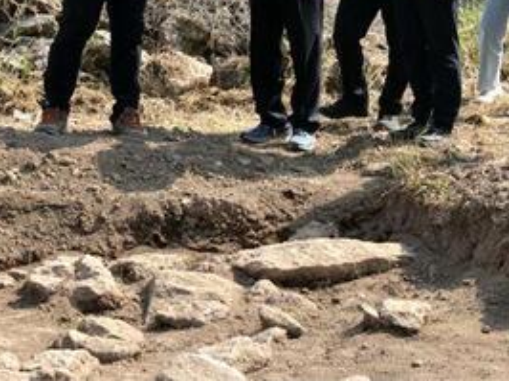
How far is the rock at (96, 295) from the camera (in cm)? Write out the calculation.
Edge pixels: (69, 300), (122, 291)
Real size ≈ 20.0 cm
Size in pixels = sqrt((122 - 69)^2 + (300 - 291)^2) = 54 px
Focal length ≈ 1600 px
Distance = focal length * real size / size in pixels = 1600 * 20.0 / 54 = 592.6 cm
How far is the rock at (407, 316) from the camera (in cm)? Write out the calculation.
Edge pixels: (377, 309), (429, 313)
Real size ≈ 18.1 cm
Size in pixels = sqrt((429 - 377)^2 + (313 - 309)^2) = 52 px
Distance = focal length * real size / size in pixels = 1600 * 18.1 / 52 = 556.9 cm
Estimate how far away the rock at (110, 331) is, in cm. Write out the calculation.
Edge pixels: (76, 324), (144, 337)
Real size ≈ 23.7 cm
Size in pixels = sqrt((144 - 76)^2 + (337 - 324)^2) = 69 px
Distance = focal length * real size / size in pixels = 1600 * 23.7 / 69 = 549.6 cm
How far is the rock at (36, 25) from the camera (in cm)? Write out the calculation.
Edge pixels: (11, 27), (57, 26)
Real size ≈ 27.8 cm
Size in pixels = sqrt((57 - 11)^2 + (27 - 26)^2) = 46 px
Distance = focal length * real size / size in pixels = 1600 * 27.8 / 46 = 967.0 cm
